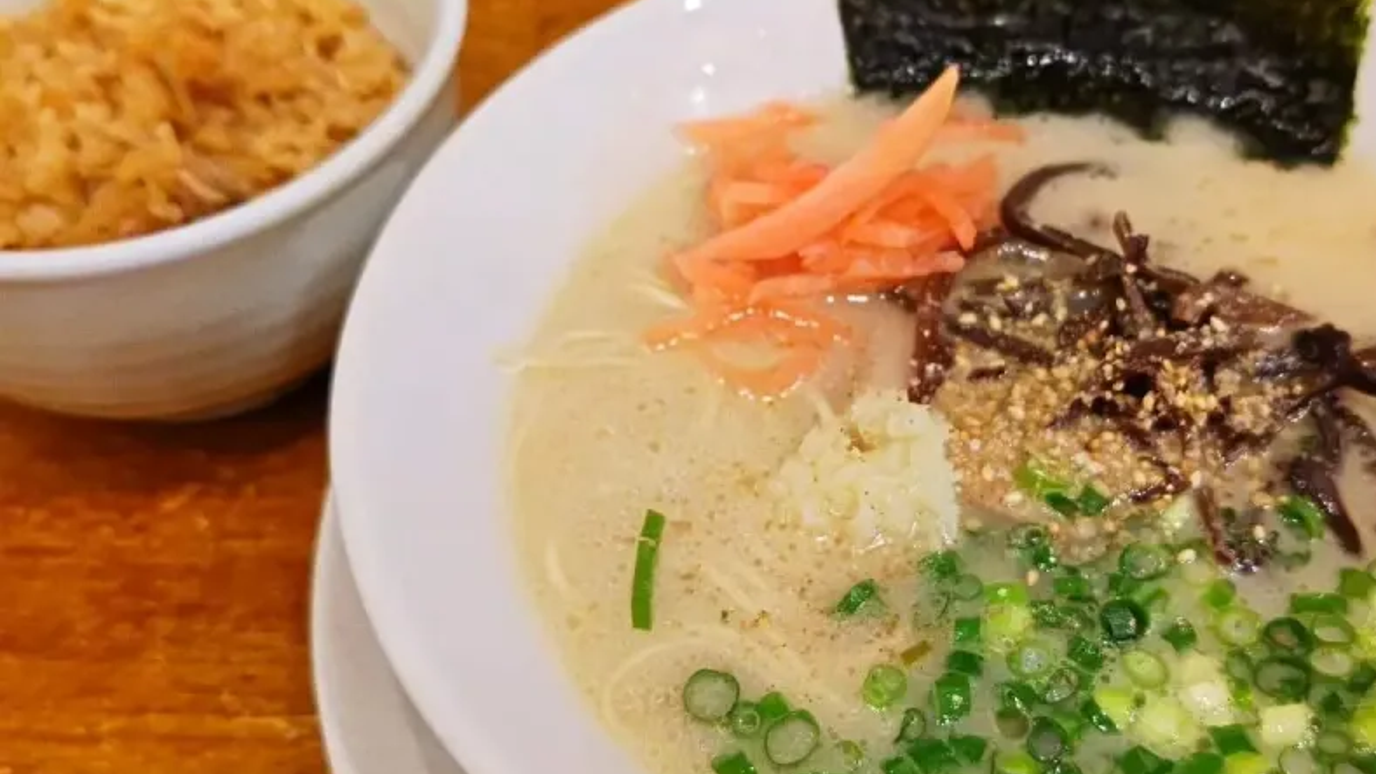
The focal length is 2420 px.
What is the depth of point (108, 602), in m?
0.382
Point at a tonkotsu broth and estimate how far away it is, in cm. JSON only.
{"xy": [789, 583], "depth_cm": 35.8}
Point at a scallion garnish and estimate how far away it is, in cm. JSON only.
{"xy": [646, 569], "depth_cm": 35.5}
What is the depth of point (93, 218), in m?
0.366
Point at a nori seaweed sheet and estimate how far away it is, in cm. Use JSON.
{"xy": [1118, 9], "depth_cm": 42.3}
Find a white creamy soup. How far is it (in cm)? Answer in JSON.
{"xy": [1050, 556], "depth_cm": 35.8}
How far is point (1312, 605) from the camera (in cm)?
35.0
